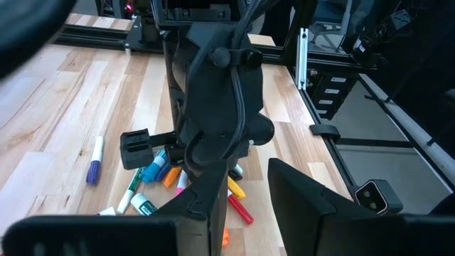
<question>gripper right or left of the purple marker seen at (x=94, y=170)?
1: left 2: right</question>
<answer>2</answer>
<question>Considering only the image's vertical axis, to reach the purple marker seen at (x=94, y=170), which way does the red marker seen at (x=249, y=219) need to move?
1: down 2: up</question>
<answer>2</answer>
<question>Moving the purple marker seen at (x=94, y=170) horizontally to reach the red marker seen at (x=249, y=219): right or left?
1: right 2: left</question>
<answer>1</answer>
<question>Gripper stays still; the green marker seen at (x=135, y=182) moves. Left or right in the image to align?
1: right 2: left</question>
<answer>1</answer>
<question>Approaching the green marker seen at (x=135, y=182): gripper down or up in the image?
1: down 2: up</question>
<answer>1</answer>
